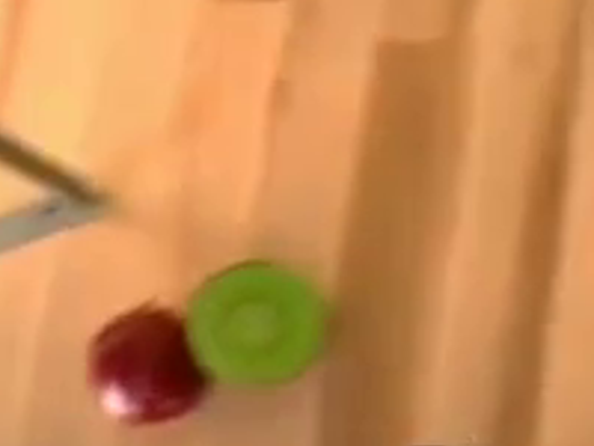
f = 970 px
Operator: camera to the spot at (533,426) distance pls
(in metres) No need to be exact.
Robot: 0.35 metres
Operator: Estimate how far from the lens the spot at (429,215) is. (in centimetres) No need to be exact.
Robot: 39 centimetres
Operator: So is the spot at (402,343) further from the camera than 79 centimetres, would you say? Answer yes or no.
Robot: No
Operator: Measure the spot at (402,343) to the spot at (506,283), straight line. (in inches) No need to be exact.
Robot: 2 inches
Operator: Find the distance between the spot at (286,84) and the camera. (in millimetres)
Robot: 430 millimetres
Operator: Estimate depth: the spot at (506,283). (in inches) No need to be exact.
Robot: 15 inches
